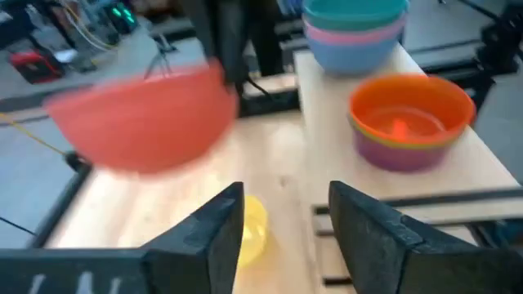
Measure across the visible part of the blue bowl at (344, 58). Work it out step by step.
True span ≈ 11.2 cm
Opposite edges: (314, 55), (390, 54)
Apparent span = √((390 − 314)² + (55 − 54)²) = 76 px
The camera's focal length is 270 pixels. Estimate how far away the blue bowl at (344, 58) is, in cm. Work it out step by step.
Depth = focal length × true span ÷ apparent span = 270 × 11.2 ÷ 76 = 39.8 cm
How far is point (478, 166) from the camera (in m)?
0.27
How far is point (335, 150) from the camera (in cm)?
32.7
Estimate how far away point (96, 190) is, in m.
0.58
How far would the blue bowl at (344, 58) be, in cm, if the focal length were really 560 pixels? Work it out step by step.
Depth = focal length × true span ÷ apparent span = 560 × 11.2 ÷ 76 = 82.5 cm
